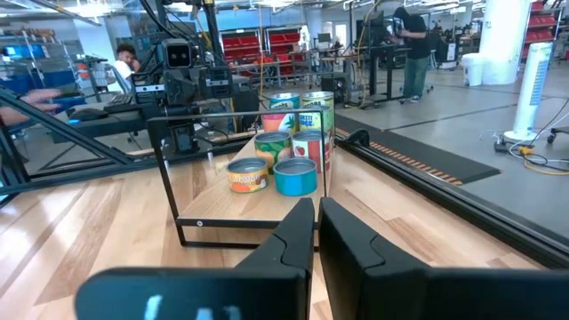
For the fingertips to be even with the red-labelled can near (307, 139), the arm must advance 35.8 cm.
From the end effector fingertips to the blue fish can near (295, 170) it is 32.2 cm.
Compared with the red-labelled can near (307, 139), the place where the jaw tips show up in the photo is lower.
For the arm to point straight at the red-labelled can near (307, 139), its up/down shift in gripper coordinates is 7.5 cm down.
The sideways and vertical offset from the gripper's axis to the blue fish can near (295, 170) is 0.2 cm left and 10.8 cm down.
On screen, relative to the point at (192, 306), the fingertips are higher.
